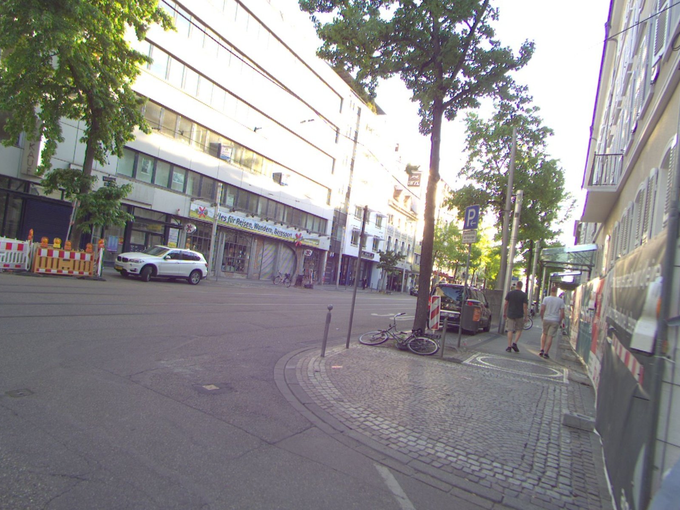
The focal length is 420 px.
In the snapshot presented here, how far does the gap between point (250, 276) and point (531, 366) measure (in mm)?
27321

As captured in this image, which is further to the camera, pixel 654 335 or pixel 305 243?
pixel 305 243

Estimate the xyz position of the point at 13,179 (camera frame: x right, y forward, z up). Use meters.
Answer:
(-14.98, 18.57, 3.35)

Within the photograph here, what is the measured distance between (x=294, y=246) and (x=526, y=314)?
29573 mm

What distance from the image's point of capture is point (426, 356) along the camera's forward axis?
9141mm

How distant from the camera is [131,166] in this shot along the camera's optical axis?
24.2 metres

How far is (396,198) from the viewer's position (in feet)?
211

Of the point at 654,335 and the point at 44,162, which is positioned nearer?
the point at 654,335

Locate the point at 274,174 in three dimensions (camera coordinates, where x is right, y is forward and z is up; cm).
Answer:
(-630, 4029, 743)

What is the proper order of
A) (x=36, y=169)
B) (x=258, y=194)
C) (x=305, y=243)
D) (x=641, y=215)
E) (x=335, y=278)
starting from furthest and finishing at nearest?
(x=335, y=278)
(x=305, y=243)
(x=258, y=194)
(x=36, y=169)
(x=641, y=215)

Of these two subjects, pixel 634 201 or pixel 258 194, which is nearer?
pixel 634 201

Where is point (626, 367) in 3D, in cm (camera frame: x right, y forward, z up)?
(223, 338, -85)

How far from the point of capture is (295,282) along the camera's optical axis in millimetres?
40176

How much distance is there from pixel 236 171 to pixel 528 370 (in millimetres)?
26347

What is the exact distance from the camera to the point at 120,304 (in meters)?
10.5

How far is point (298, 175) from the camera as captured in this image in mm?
38365

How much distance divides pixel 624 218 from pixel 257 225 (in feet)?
86.8

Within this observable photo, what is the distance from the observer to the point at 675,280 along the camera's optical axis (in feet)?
6.65

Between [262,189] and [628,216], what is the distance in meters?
27.3

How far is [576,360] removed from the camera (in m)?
11.2

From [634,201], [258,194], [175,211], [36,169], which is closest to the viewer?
[634,201]

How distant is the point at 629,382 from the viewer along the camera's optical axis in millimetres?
3039

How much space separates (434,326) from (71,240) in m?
15.1
